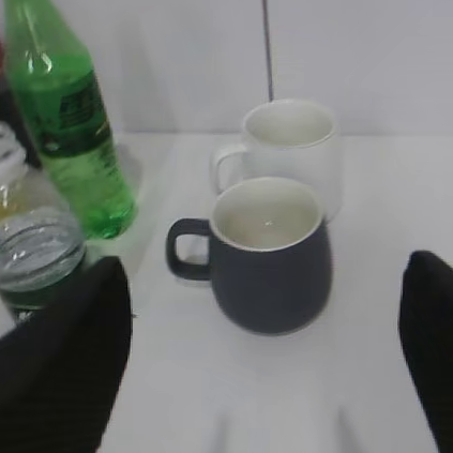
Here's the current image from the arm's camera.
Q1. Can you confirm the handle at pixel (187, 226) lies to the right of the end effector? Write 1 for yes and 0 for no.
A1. 0

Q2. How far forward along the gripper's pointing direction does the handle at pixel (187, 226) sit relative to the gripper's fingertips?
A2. 22.6 cm forward.

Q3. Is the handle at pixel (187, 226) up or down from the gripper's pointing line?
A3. Down.

